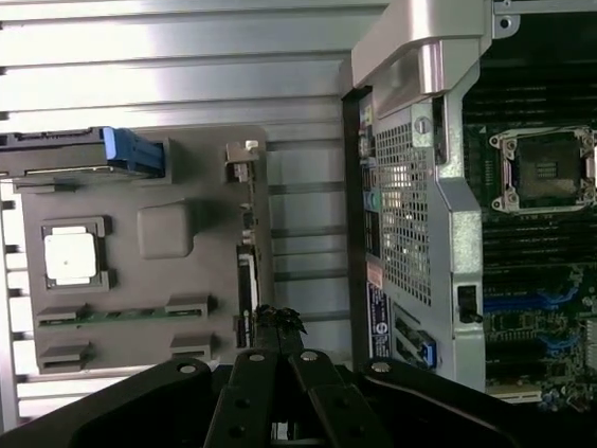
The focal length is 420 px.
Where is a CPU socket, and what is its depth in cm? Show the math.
Position in the image: (546, 162)
Opposite edges: (542, 128), (545, 211)
Size in pixels = √((545 − 542)² + (211 − 128)²) = 83 px
Physical size ≈ 7.4 cm
Depth = focal length × physical size / size in pixels = 420 × 7.4 / 83 = 37.4 cm
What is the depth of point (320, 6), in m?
0.375
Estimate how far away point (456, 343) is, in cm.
21.6
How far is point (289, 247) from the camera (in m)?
0.382
